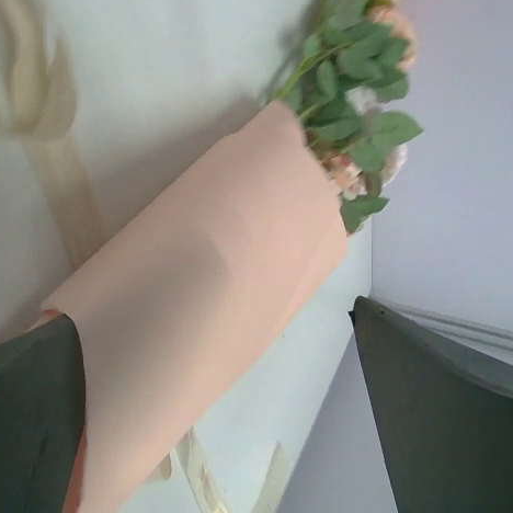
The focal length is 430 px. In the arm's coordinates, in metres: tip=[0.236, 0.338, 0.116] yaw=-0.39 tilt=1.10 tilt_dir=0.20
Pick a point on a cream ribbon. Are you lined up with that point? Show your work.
Cream ribbon: pixel (33, 113)
Where the gripper would land, going straight down: (45, 253)
Offset right in the picture: about 0.005 m, ignoring height (the point only appears left of the landing spot because of the viewpoint)
Offset up in the picture: about 0.062 m
Picture right, in the arm's axes = (cos(yaw), sin(yaw)) = (cos(-0.39), sin(-0.39)) = (0.925, -0.380)
Picture up, in the arm's axes = (-sin(yaw), cos(yaw)) = (0.380, 0.925)
Move = offset right * picture right + offset up * picture up = 0.005 * (0.925, -0.380) + 0.062 * (0.380, 0.925) = (0.028, 0.055) m
New position = tip + move = (0.236, 0.338) + (0.028, 0.055) = (0.264, 0.393) m
Distance to move = sqrt(0.028^2 + 0.055^2) = 0.062 m
Lined up (within 0.02 m)? 0.062 >= 0.02, so no
